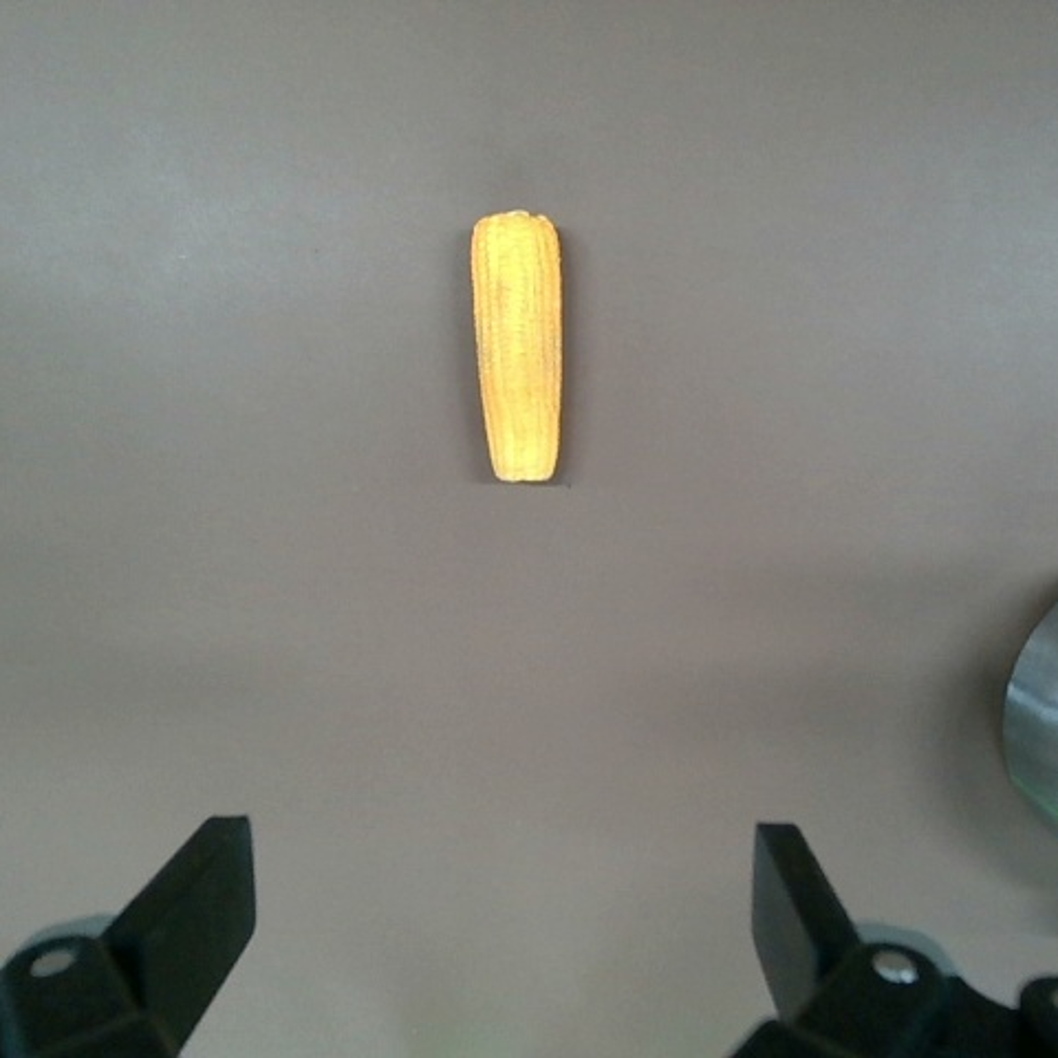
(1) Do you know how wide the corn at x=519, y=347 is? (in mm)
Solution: roughly 49 millimetres
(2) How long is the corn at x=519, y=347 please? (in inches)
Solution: My estimate is 6.1 inches.
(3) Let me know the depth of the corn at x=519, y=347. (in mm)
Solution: Its depth is about 486 millimetres.
